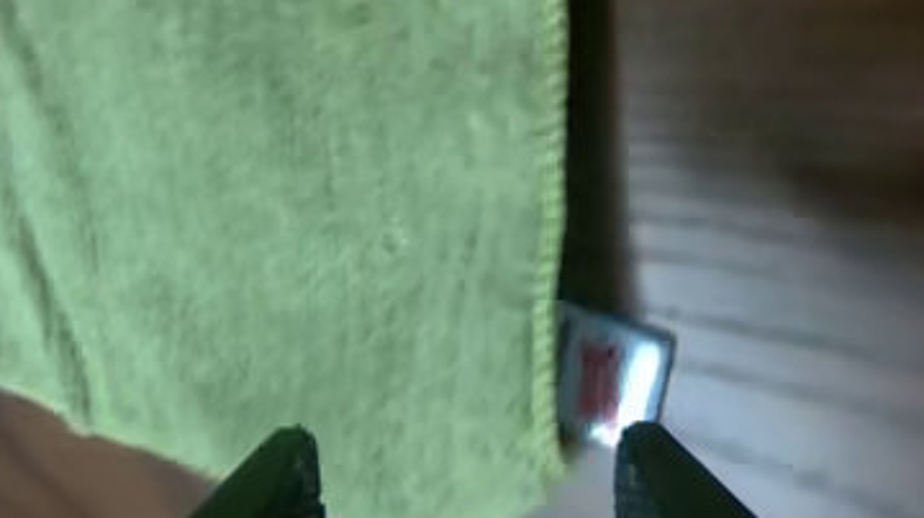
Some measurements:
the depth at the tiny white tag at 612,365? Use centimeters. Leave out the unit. 14.0
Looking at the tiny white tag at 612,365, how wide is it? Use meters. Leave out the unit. 0.018
